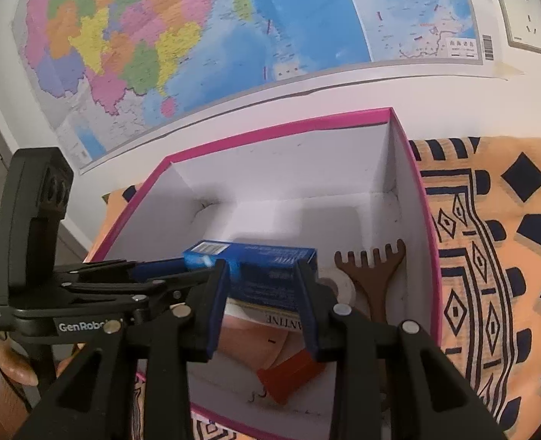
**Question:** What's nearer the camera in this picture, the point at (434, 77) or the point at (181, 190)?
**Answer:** the point at (434, 77)

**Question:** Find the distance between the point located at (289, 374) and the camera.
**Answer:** 14 cm

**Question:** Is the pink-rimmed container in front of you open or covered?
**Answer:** It is open, with nothing covering the top.

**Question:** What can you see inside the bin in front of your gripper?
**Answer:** I can see a blue box, a brown fork-like utensil with several prongs, an orange object, a pale pinkish item and a round white object.

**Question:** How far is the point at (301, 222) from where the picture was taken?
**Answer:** 27 cm

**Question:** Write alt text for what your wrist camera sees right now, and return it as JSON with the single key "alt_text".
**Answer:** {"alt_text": "A black robot gripper reaches toward a white bin with a pink rim holding several small items, on an orange patterned cloth with a map on the wall behind."}

